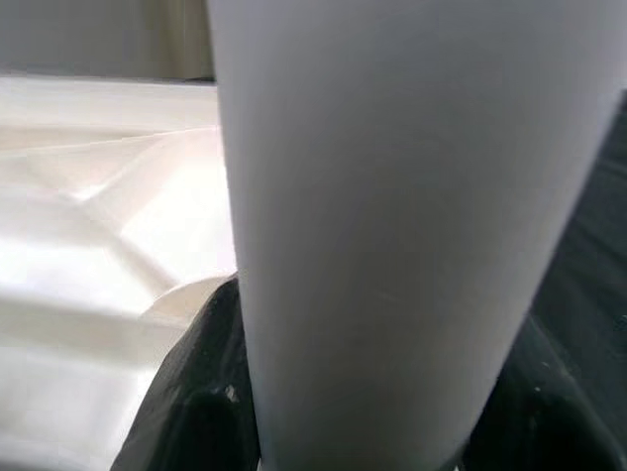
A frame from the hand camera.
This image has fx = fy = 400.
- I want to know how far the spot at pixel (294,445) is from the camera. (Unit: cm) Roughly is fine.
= 6
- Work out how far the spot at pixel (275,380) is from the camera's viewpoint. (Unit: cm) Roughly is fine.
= 6
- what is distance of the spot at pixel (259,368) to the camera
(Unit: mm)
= 60
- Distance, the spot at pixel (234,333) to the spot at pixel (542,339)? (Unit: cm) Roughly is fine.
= 5
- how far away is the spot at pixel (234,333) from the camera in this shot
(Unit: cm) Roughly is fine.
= 6
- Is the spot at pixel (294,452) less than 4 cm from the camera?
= nope
